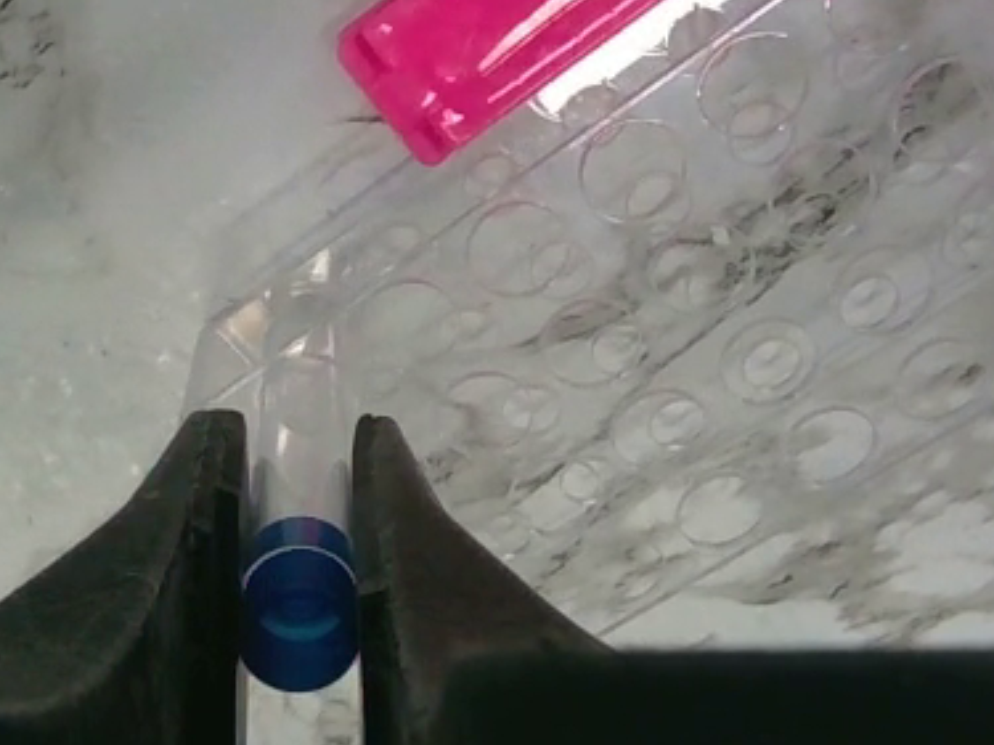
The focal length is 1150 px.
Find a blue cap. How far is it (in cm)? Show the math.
Position in the image: (300, 587)
Edge pixels: (299, 518), (299, 690)
Size in pixels = 690 - 518 = 172 px
Real size ≈ 1.7 cm
Distance from the camera = focal length × real size / size in pixels = 1150 × 1.7 / 172 = 11.4 cm
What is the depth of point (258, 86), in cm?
18.4
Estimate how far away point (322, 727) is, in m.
0.243
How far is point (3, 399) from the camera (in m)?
0.208
